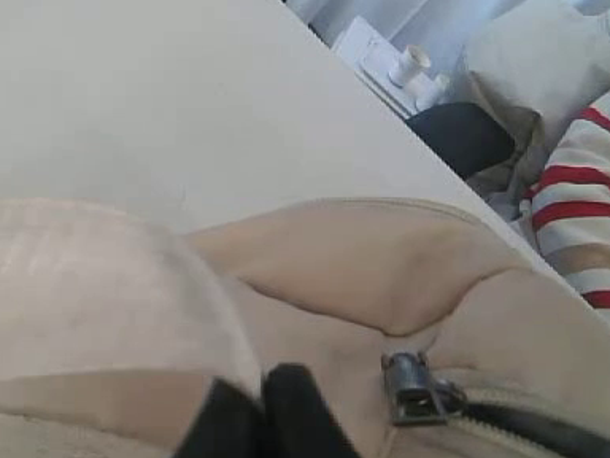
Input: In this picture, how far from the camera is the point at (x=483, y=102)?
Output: approx. 1147 mm
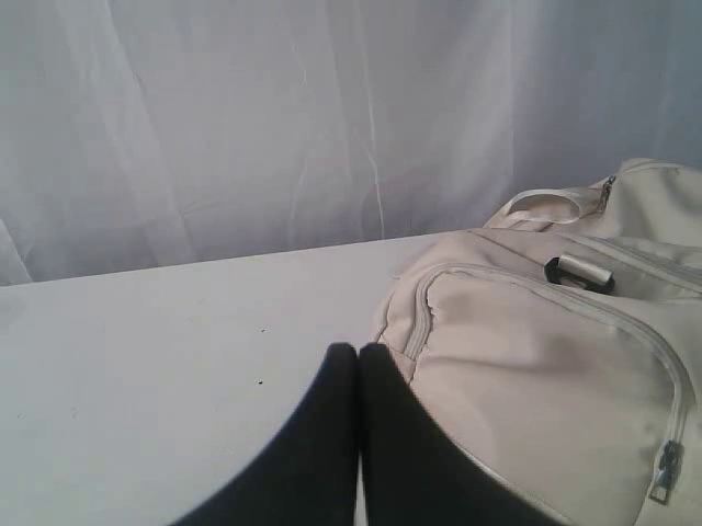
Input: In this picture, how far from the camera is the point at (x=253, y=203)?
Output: approx. 787 mm
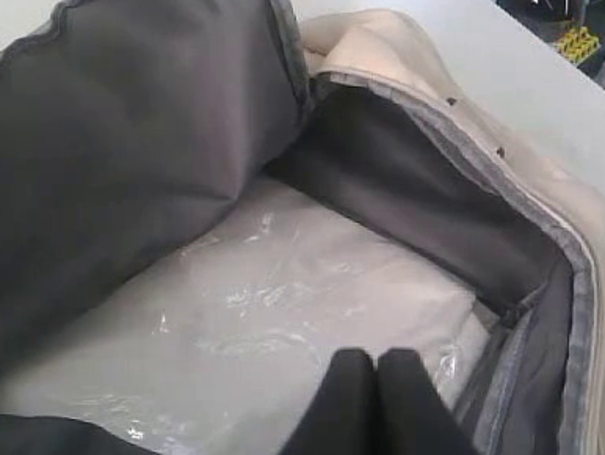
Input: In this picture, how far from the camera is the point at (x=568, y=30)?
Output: approx. 1613 mm
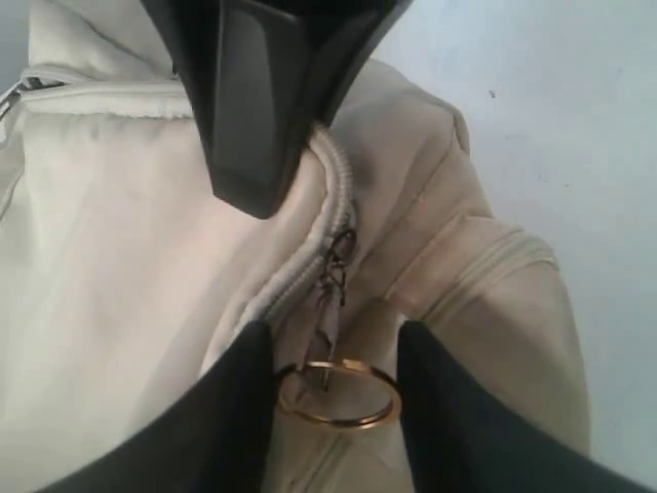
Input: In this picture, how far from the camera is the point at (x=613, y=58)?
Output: approx. 364 mm
